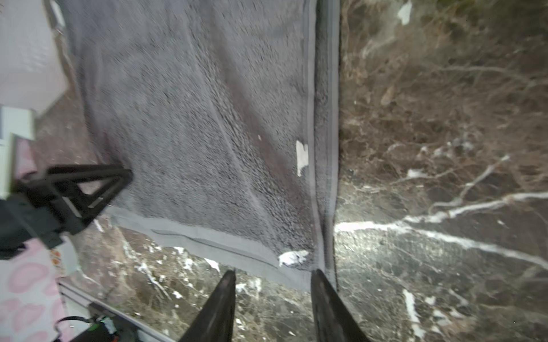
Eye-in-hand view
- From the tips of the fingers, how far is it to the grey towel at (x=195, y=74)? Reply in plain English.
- Close to 17.6 centimetres.
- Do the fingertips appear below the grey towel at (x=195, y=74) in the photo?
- Yes.
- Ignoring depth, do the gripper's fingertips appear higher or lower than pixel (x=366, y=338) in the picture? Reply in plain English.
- In the picture, the gripper's fingertips appear higher than pixel (x=366, y=338).
